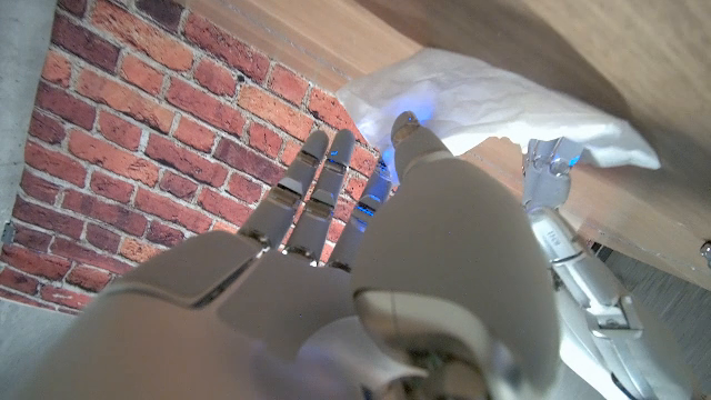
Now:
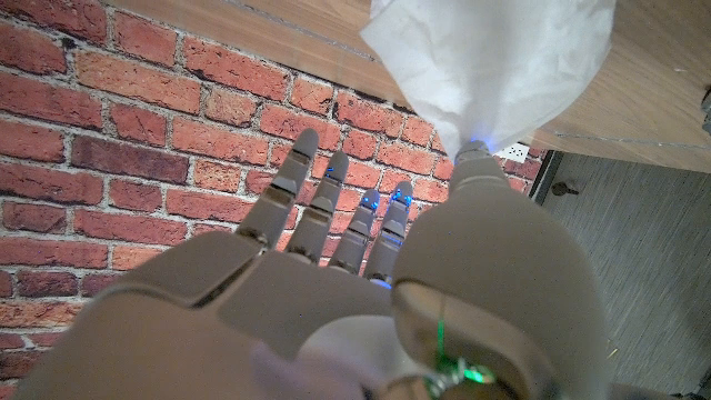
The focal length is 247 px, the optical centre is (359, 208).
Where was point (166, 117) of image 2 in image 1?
[283, 138]
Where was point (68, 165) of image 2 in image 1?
[211, 155]
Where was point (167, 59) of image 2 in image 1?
[297, 99]
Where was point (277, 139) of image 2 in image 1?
[355, 172]
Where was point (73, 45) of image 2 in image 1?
[243, 80]
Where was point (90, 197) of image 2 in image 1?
[216, 181]
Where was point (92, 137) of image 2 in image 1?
[232, 140]
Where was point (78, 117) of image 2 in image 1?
[228, 126]
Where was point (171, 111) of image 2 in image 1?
[288, 135]
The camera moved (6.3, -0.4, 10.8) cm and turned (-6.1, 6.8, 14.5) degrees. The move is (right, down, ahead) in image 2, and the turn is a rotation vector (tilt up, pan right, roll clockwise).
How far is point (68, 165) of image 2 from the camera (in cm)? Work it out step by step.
In image 1: (211, 155)
Lens distortion: small
With the camera's turn undone = (211, 155) rotated by (6.1, -6.8, -14.5) degrees = (151, 169)
Parallax in x = 151 - 68 = 83 px
Pixels from centre = 151 - 359 = -208 px
Depth = (focal length * move right - pixels from centre * move ahead) / parallax = (247 * 6.3 - (-208) * 10.8) / 83 = (1556.1 - (-2246.4)) / 83 = 3802.5 / 83 = 45.8 cm
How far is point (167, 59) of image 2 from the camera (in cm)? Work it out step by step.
In image 1: (297, 99)
Lens distortion: small, but non-square pixels can throw off triangulation
Depth ≈ 44.6 cm
